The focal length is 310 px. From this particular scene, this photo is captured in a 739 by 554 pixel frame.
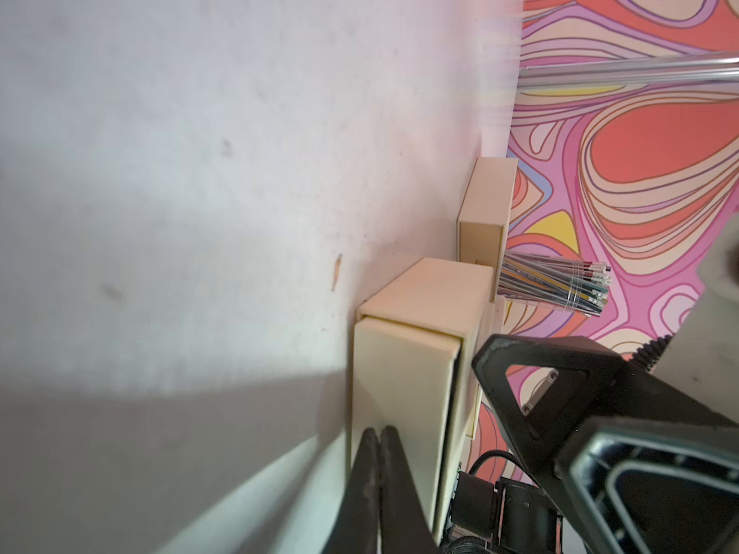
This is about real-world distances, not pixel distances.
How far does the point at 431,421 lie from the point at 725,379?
13.8cm

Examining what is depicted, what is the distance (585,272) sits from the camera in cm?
47.5

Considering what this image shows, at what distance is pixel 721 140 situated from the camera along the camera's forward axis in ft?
1.922

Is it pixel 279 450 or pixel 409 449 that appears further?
pixel 409 449

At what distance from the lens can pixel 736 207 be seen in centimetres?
57.2

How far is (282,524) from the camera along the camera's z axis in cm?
8.0

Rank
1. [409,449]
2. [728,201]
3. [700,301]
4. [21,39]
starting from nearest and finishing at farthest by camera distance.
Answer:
[21,39], [409,449], [700,301], [728,201]

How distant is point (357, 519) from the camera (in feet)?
0.209

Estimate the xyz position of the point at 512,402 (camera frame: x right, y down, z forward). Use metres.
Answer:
(0.062, 0.051, 0.134)

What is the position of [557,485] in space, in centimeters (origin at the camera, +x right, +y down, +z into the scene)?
(8.8, 9.1, 14.5)

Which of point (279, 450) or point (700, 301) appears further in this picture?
point (700, 301)

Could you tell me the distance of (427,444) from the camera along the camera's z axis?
0.093 meters

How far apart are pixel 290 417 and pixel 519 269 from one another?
1.691 ft

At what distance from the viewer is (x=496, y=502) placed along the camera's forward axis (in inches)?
15.91

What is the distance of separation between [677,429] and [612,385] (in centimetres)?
6.6

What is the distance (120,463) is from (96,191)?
33mm

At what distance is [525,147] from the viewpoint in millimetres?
728
